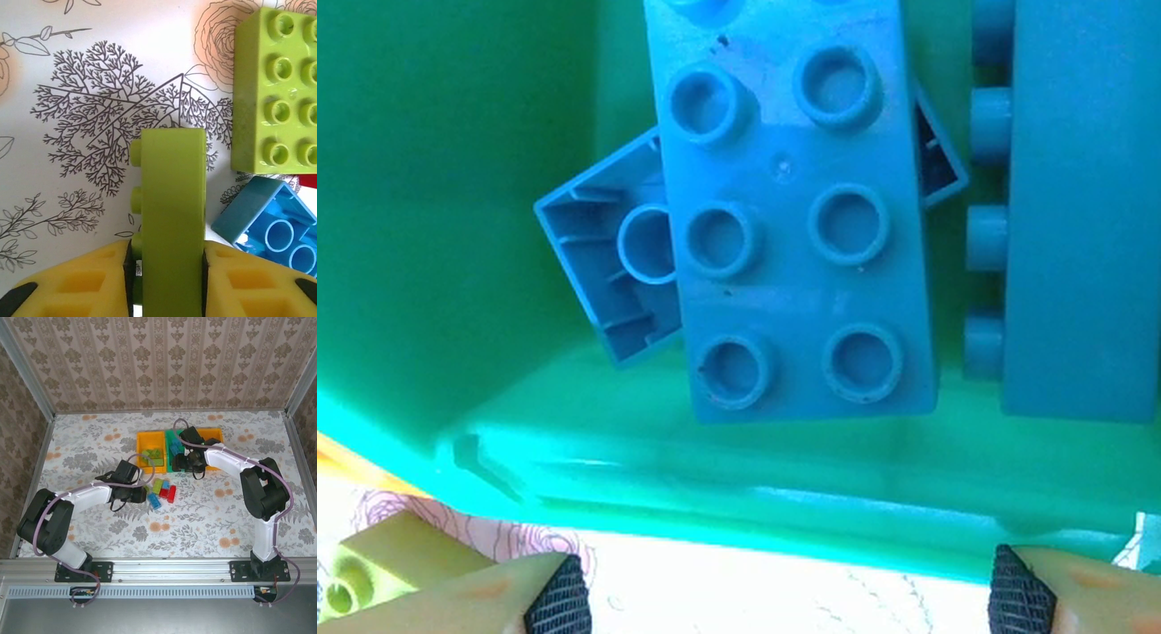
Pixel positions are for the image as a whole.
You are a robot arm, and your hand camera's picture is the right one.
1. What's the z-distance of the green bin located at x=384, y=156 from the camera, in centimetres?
approx. 8.9 centimetres
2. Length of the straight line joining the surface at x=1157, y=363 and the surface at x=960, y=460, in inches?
approx. 1.1 inches
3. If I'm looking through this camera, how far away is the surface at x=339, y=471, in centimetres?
approx. 13.8 centimetres
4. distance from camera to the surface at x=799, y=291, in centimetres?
approx. 8.4 centimetres
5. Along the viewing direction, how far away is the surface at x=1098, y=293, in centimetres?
approx. 8.5 centimetres
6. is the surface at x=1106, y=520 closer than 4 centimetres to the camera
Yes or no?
no
